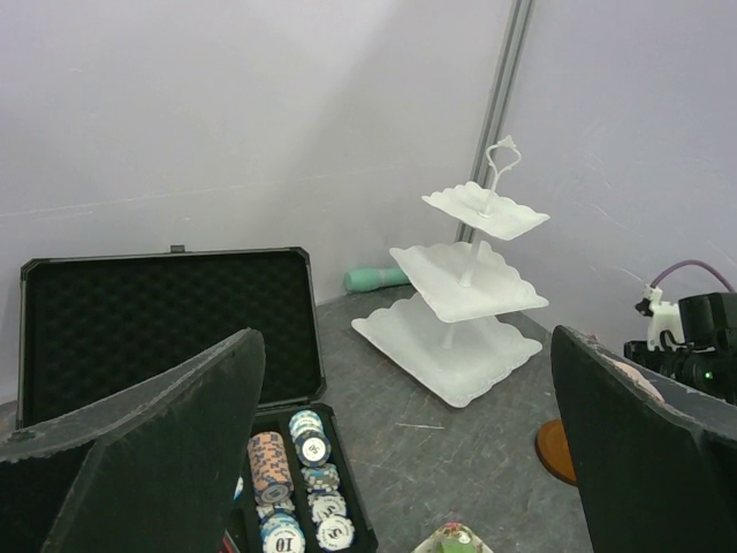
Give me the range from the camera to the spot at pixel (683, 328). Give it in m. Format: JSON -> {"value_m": 0.562}
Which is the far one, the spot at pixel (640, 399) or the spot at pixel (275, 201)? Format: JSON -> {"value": "spot at pixel (275, 201)"}
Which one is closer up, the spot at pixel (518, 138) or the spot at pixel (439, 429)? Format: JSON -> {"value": "spot at pixel (439, 429)"}
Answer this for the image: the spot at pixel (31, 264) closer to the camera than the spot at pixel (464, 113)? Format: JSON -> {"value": true}
